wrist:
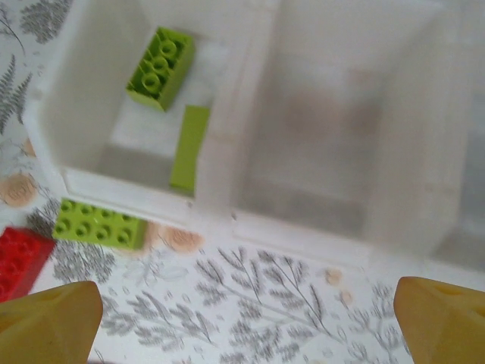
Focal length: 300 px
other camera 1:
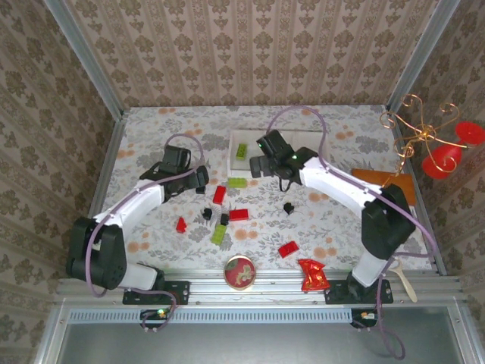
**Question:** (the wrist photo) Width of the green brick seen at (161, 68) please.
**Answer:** approx. 3.7 cm

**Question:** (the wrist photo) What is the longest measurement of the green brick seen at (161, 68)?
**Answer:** approx. 6.6 cm

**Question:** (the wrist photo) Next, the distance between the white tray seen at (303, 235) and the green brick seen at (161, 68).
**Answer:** approx. 17.7 cm

